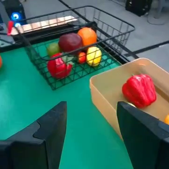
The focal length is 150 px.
(1) Along the direction of approach, how far does the red pepper near (140, 90) lie ahead of the tips? Give it in centimeters. Roughly is fine. Answer in a sentence.
Solution: Only counting the approach direction, the red pepper near (140, 90) is forward of the fingertip plane by 22cm.
(2) How far apart sideways are the gripper tips and the red pepper near (140, 90), and in what direction? Give it in centimeters. Roughly is fine. Answer in a sentence.
Solution: Taken left-right from the claw, the red pepper near (140, 90) is located 12cm to the right.
